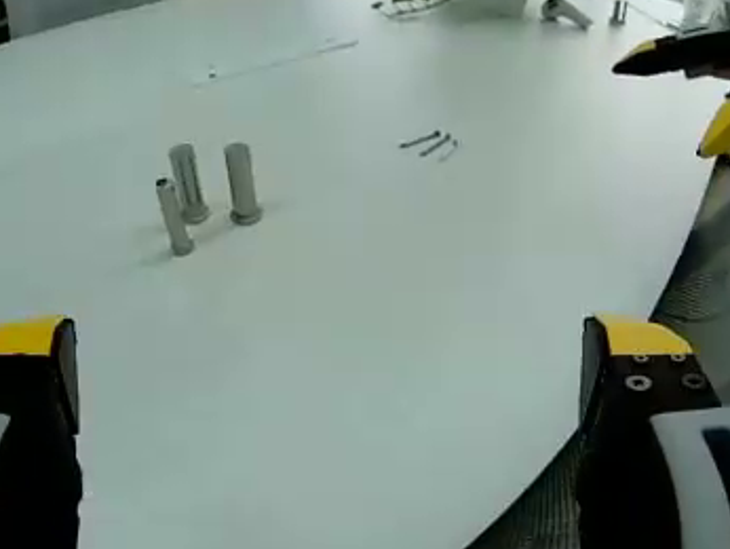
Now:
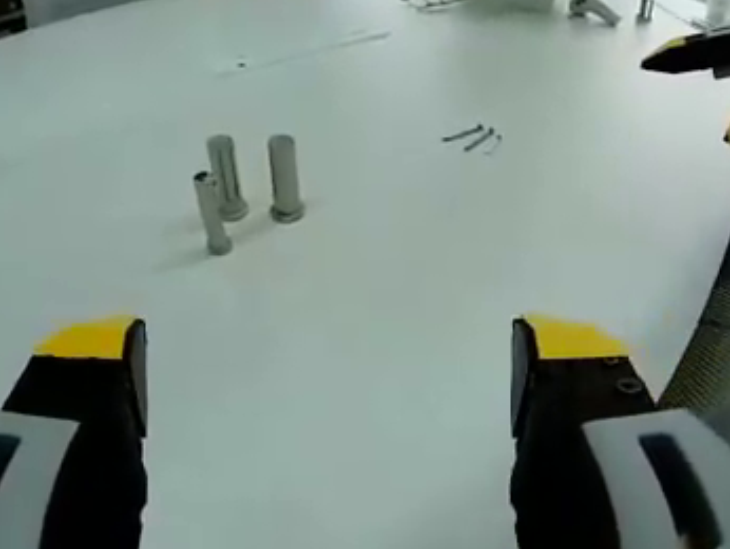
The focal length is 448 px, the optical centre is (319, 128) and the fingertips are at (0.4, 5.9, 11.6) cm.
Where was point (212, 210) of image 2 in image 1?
[174, 214]
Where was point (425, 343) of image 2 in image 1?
[376, 341]
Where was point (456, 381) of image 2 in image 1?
[408, 378]
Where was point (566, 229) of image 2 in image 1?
[523, 231]
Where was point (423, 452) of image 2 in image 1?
[376, 444]
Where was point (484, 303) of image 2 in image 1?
[438, 306]
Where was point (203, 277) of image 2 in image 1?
[167, 277]
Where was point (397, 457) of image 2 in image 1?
[350, 447]
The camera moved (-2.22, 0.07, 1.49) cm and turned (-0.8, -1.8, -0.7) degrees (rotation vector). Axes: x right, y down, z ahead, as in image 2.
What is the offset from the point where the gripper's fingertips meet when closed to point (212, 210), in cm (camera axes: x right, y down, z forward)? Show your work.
In image 1: (174, 214)
Lens distortion: too large to triangulate
Depth ≈ 28.6 cm
Right of the camera ≈ -7.1 cm
Down from the camera ≈ 5.4 cm
From the fingertips = (right, down, depth) − fingertips = (-7.1, 5.4, 28.6) − (0.4, 5.9, 11.6) = (-7.5, -0.5, 17.0) cm
Would the fingertips close on that exact spot? no
